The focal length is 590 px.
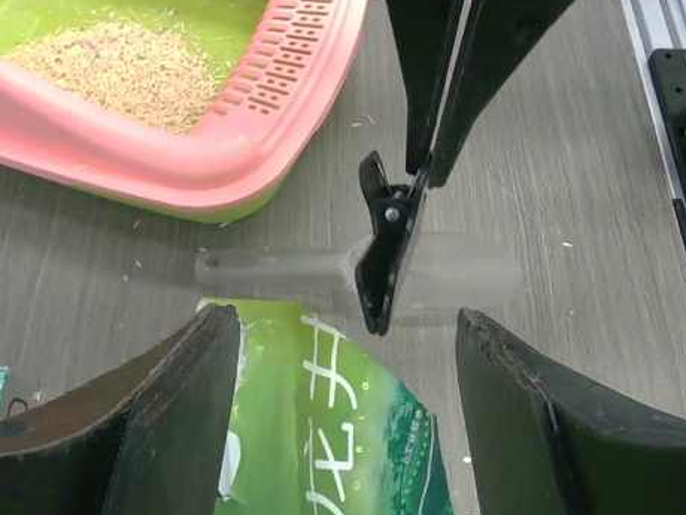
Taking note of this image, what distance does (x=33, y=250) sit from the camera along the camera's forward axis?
0.450 metres

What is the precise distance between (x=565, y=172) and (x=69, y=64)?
0.436m

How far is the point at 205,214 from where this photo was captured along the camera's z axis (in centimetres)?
41.0

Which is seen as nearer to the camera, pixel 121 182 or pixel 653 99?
pixel 121 182

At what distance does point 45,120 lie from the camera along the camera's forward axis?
35.7cm

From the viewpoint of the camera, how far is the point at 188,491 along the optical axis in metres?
0.105

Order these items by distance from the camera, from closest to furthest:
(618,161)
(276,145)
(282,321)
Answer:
(282,321)
(276,145)
(618,161)

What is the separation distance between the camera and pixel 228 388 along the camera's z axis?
141 mm

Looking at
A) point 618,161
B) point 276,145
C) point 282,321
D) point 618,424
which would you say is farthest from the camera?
point 618,161

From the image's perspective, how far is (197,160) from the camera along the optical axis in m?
0.366

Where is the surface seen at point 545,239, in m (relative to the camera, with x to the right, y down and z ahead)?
(0.161, -0.014, 0.461)

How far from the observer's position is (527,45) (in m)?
0.141

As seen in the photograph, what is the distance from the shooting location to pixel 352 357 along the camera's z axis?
256 mm

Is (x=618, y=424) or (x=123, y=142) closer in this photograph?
(x=618, y=424)

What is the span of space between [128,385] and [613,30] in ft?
1.964

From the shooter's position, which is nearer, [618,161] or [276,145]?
[276,145]

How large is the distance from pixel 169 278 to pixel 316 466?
261 mm

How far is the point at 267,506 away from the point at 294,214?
11.30 inches

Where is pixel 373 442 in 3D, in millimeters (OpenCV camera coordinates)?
(14, 82, 261)

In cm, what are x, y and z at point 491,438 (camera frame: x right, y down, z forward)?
(2.9, 3.5, 11.2)

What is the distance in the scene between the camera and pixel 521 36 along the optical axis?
139 mm

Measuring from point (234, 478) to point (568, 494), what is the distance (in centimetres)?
16.4

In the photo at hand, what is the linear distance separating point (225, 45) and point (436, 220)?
0.251 metres
